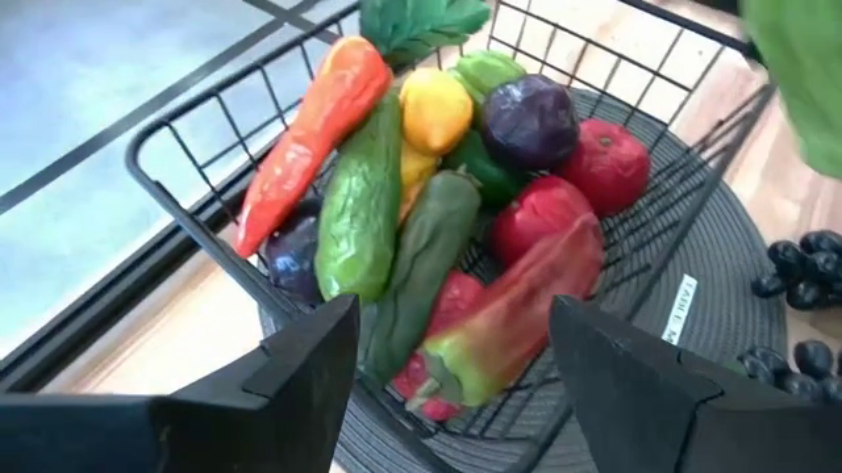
> Quick one: left or right to back the gripper off from the red pepper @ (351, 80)?
right
> So if the arm pushes the gripper 30 centimetres forward, do the fingertips end up past the red pepper or not? True or false?
true
> Down or up in the picture: which way must the dark green cucumber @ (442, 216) go to end up at the red pepper?
up
